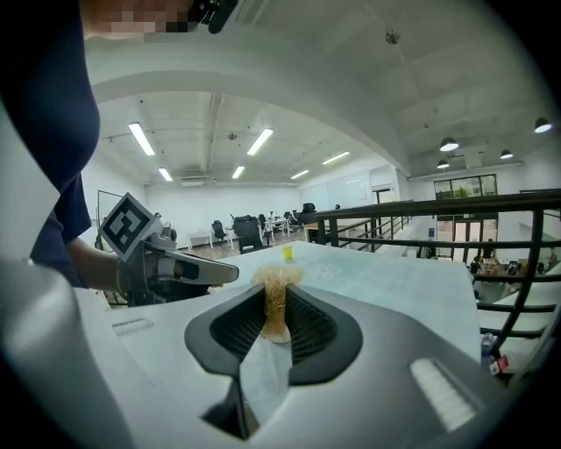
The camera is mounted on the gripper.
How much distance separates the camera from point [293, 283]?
4.0 in
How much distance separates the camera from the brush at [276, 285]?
3.9 in
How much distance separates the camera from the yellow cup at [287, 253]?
32.0 in
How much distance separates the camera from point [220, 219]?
242.5 in
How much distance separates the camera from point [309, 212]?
121.9 in
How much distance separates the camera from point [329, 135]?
157.2 in
